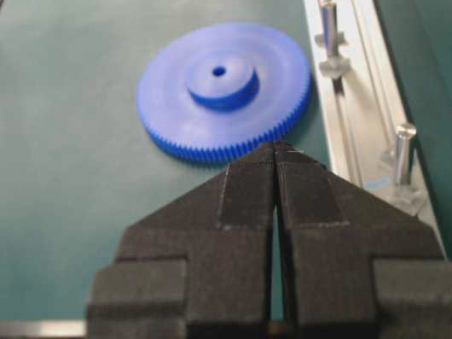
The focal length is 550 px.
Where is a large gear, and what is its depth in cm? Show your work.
Pixel: (226, 89)
Endpoints: (144, 127), (304, 53)
Apparent size = sqrt((304 - 144)^2 + (127 - 53)^2) = 176 px
Real size: about 14.3 cm
Distance from the camera = focal length * real size / apparent size = 550 * 14.3 / 176 = 44.7 cm
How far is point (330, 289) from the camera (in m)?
0.080
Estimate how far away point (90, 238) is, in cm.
39.9
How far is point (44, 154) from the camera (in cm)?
45.7
